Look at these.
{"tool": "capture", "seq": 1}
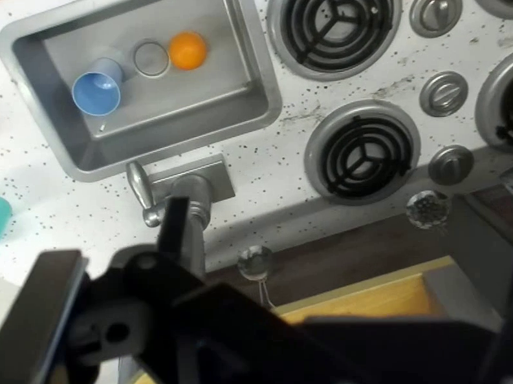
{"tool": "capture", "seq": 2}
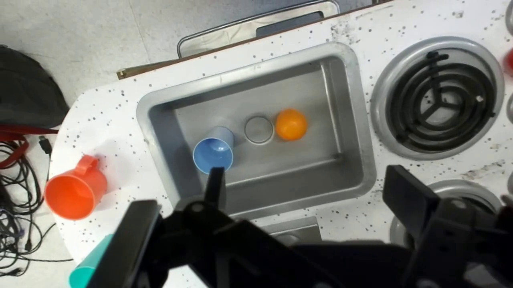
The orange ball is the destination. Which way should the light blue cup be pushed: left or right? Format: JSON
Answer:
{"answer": "right"}
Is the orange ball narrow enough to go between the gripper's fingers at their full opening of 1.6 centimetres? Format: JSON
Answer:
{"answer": false}
